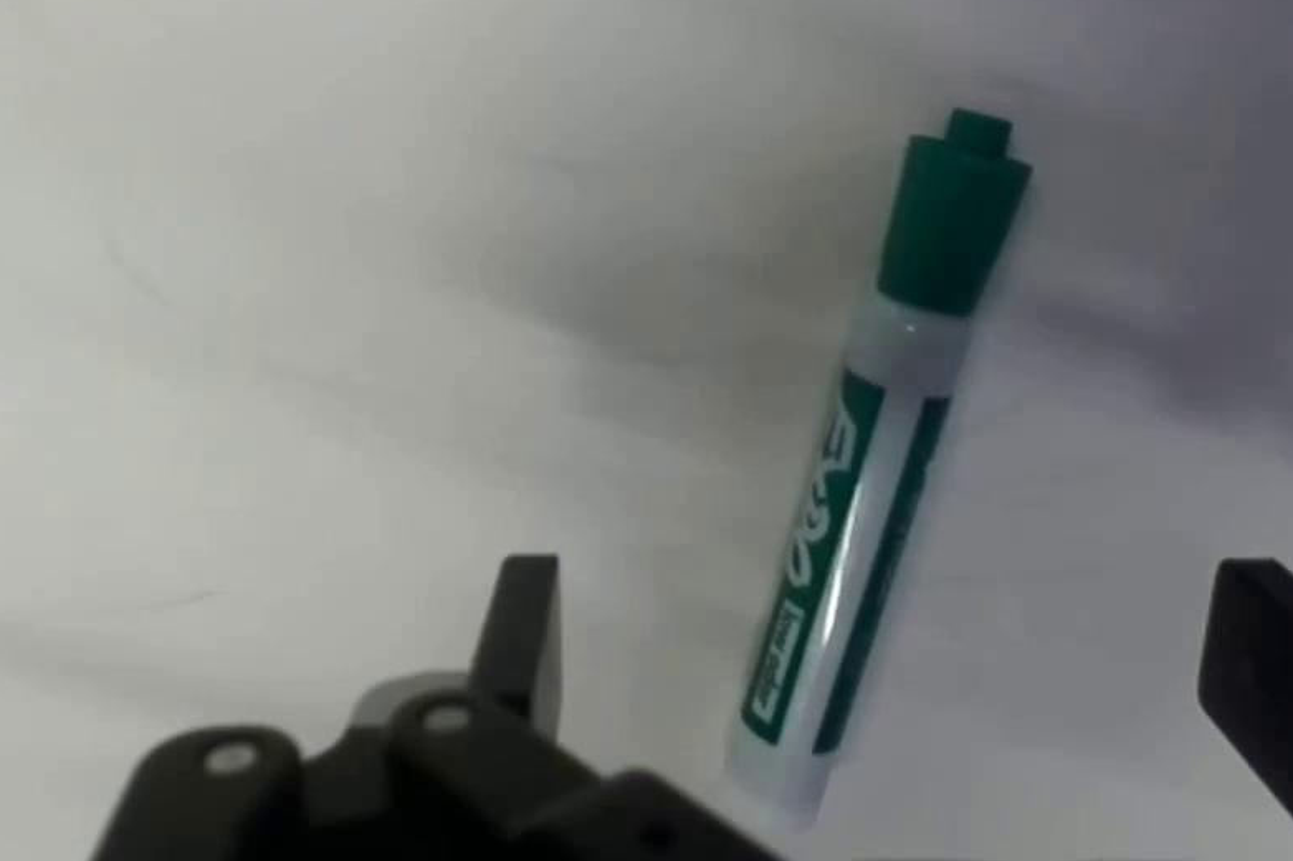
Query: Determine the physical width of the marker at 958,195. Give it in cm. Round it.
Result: 2 centimeters
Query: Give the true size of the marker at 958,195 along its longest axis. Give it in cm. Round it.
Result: 12 centimeters
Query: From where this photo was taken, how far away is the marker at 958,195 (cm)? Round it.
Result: 18 centimeters
